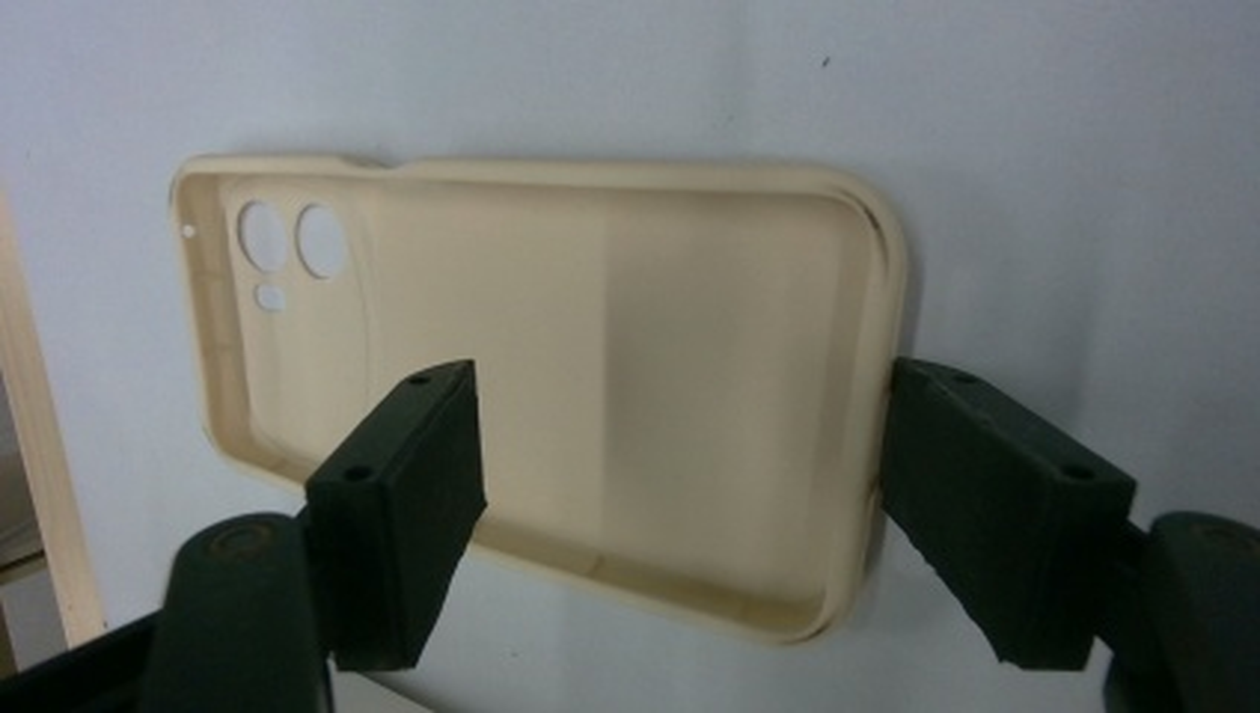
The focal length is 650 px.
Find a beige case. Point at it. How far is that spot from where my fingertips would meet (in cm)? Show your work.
Where the fingertips would meet: at (684, 400), depth ~ 11.4 cm
Beige case: at (664, 295), depth ~ 11.7 cm
Forward = object depth - fingertip depth = 11.7 - 11.4 = 0.3 cm
Right of the fingertips ~ -0.3 cm
Down from the fingertips ~ -1.9 cm
Straight-line distance = sqrt(forward**2 + right**2 + down**2) = sqrt(0.3**2 + (-0.3)**2 + (-1.9)**2) = 1.9 cm
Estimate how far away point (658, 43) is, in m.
0.108
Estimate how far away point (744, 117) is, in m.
0.104
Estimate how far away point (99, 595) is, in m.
0.250
